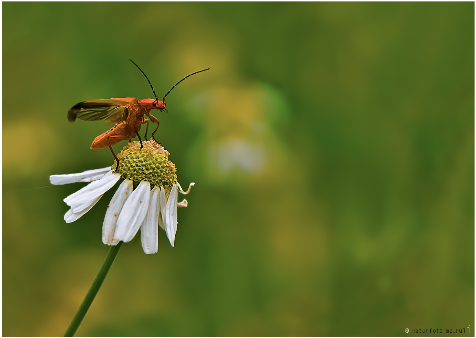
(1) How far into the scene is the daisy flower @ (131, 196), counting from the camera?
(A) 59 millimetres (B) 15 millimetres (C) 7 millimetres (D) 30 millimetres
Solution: (A)
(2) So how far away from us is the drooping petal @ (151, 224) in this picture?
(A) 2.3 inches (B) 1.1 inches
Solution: (A)
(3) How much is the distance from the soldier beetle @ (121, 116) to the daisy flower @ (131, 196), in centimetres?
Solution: 1.0 centimetres
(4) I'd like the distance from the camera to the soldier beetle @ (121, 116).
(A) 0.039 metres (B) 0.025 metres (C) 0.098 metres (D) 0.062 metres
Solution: (D)
